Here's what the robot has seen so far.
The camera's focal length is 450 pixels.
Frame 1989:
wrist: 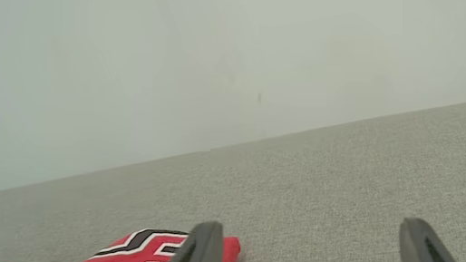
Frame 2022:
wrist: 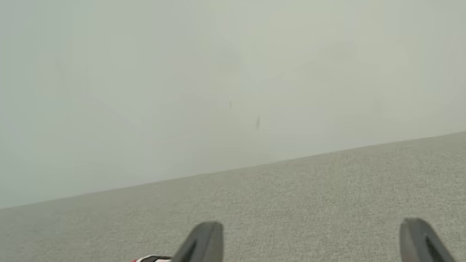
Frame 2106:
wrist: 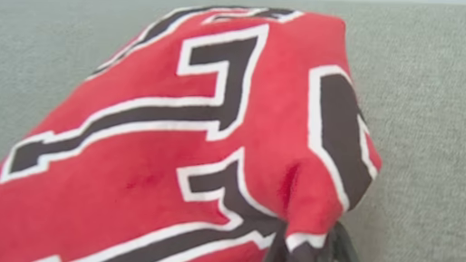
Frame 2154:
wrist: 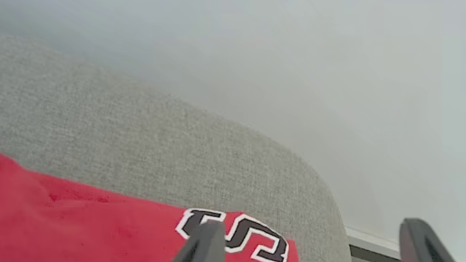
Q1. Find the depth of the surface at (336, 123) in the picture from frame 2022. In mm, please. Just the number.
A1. 654

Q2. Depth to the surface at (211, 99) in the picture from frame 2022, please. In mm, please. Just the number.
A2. 695

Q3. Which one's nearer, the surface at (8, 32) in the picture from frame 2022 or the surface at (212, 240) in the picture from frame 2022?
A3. surface at (212, 240) in the picture from frame 2022

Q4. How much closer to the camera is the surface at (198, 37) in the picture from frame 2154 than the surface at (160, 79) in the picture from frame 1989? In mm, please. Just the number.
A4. 304

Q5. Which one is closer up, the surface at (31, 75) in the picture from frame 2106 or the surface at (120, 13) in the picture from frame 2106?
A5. surface at (31, 75) in the picture from frame 2106

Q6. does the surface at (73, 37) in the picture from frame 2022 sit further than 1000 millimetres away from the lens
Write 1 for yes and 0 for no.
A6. 0

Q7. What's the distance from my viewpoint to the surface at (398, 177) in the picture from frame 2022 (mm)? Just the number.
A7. 365

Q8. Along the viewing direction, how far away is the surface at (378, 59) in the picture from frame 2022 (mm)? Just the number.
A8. 613

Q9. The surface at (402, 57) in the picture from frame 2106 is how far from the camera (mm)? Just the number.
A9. 205

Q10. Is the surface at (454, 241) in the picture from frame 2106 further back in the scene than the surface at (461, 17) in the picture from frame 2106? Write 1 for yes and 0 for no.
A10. 0

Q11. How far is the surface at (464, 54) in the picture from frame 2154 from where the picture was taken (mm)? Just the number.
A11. 368

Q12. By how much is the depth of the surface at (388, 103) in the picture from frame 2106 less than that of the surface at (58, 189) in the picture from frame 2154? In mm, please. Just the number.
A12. 33

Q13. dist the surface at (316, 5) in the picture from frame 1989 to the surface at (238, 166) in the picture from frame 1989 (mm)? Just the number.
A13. 288

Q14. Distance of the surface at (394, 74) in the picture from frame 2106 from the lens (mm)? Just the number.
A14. 197

